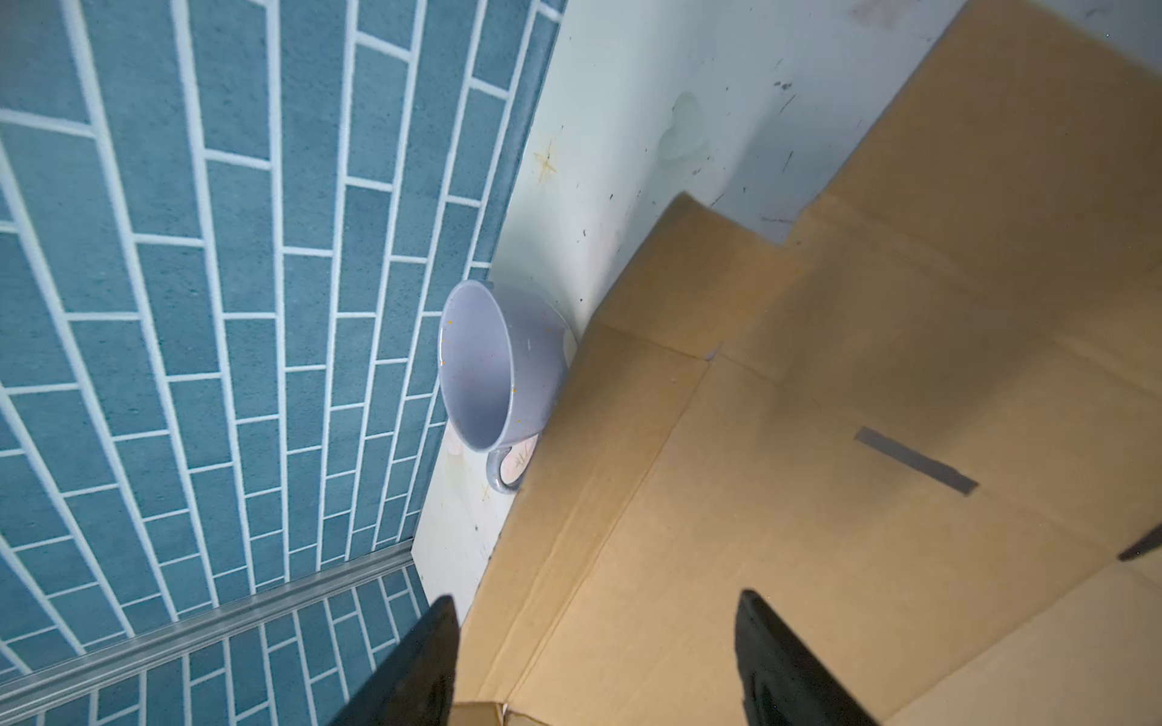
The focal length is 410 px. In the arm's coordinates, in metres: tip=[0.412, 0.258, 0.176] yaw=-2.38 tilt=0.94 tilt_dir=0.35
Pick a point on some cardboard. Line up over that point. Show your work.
Cardboard: pixel (1026, 343)
Going straight down, the gripper lands at: (795, 494)
Offset right in the picture: about 0.055 m
Offset up in the picture: about 0.056 m
Picture right, in the arm's axes = (cos(yaw), sin(yaw)) = (cos(-2.38), sin(-2.38)) = (-0.724, -0.690)
Picture up, in the arm's axes = (-sin(yaw), cos(yaw)) = (0.690, -0.724)
Move = offset right * picture right + offset up * picture up = 0.055 * (-0.724, -0.690) + 0.056 * (0.690, -0.724) = (-0.001, -0.078) m
New position = tip + move = (0.412, 0.258) + (-0.001, -0.078) = (0.411, 0.180) m
Length of the move = sqrt((-0.001)^2 + (-0.078)^2) = 0.078 m
Lined up already (within 0.02 m)? 0.078 >= 0.02, so no
